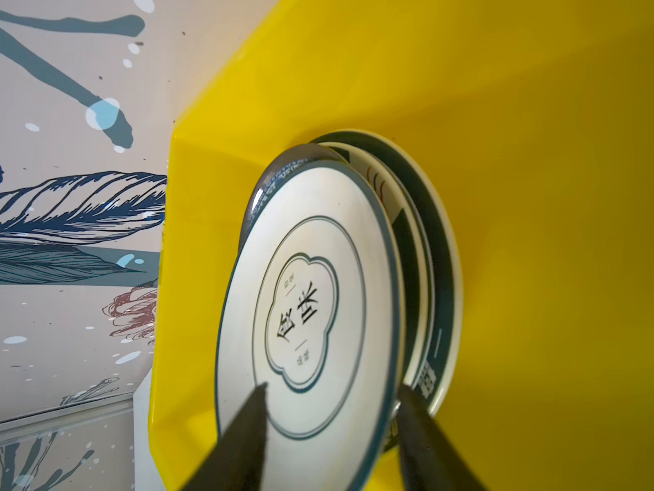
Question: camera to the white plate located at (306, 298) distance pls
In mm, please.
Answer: 161 mm

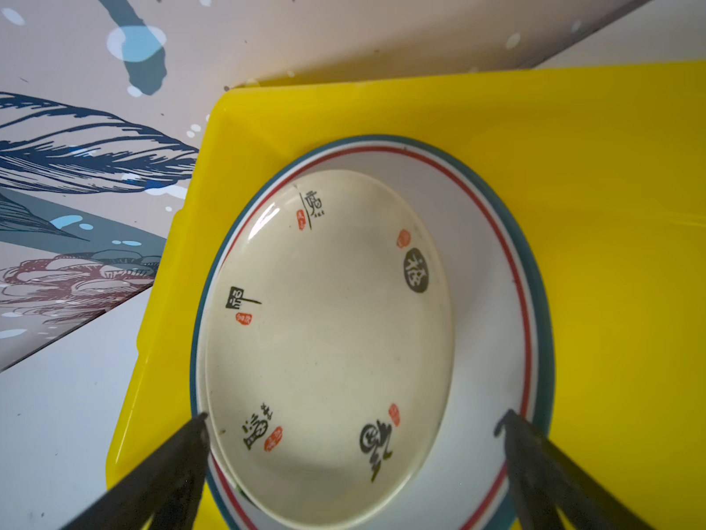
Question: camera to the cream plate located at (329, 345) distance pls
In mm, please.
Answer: 147 mm

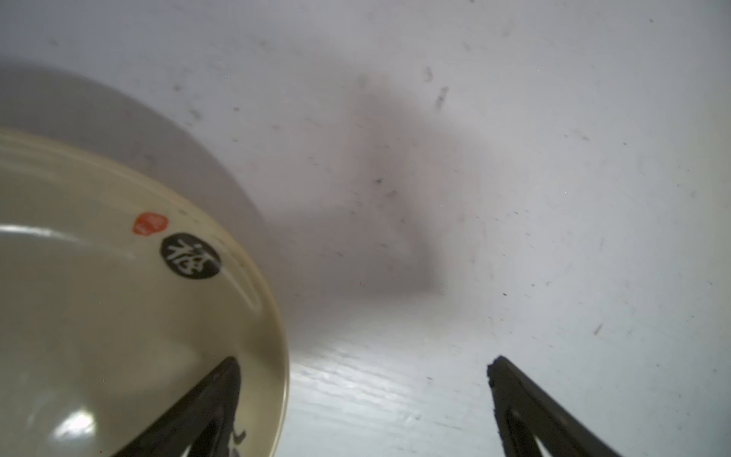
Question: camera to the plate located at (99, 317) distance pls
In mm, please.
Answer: 83 mm

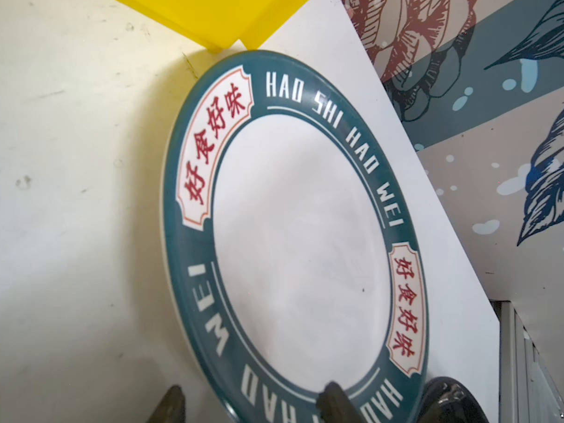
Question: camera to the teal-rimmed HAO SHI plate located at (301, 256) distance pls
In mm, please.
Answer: 161 mm

